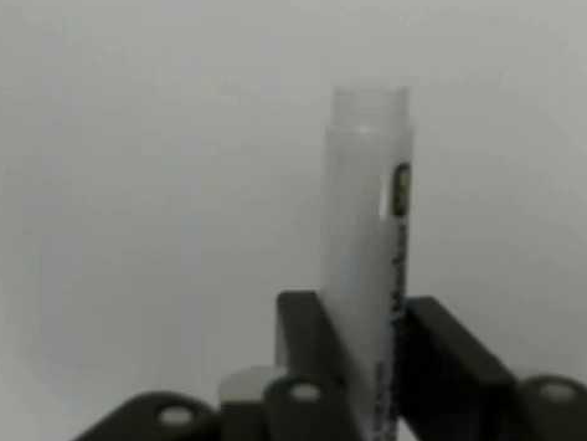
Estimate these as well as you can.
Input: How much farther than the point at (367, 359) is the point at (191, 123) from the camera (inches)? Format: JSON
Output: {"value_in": 4.3}
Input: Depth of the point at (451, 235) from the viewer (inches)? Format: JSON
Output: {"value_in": 11.0}
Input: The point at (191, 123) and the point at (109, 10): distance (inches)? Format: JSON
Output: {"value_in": 1.6}
